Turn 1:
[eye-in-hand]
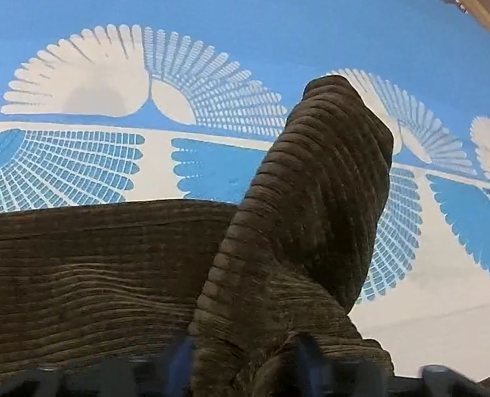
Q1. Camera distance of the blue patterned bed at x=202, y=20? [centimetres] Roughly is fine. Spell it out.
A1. forty-five centimetres

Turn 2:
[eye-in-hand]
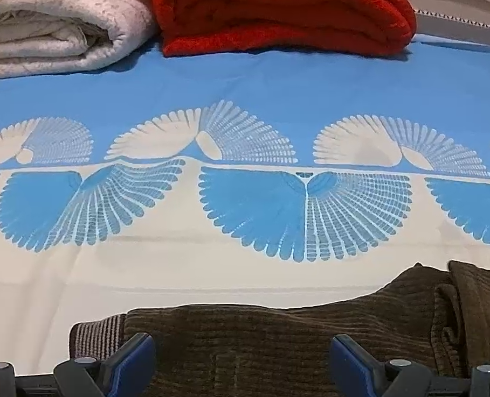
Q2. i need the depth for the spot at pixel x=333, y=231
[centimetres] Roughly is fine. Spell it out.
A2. forty-four centimetres

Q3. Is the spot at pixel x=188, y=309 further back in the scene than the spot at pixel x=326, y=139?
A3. no

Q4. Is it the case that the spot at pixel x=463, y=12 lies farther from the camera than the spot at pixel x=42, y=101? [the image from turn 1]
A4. yes

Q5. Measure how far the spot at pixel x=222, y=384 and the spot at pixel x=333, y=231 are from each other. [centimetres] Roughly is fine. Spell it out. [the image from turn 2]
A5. twenty-two centimetres

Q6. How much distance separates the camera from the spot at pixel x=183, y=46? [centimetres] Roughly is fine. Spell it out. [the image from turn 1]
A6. forty-one centimetres

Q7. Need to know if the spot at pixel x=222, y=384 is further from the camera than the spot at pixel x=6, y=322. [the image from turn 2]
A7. no

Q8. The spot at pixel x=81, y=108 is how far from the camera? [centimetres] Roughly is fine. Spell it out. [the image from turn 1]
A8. thirty-two centimetres

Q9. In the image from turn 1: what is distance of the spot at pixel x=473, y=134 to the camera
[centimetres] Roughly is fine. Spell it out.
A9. fifty-six centimetres

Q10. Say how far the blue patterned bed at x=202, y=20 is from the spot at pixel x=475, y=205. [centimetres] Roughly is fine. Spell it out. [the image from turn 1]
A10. forty-one centimetres

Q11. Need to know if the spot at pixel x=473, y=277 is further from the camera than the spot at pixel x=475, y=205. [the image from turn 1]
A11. no

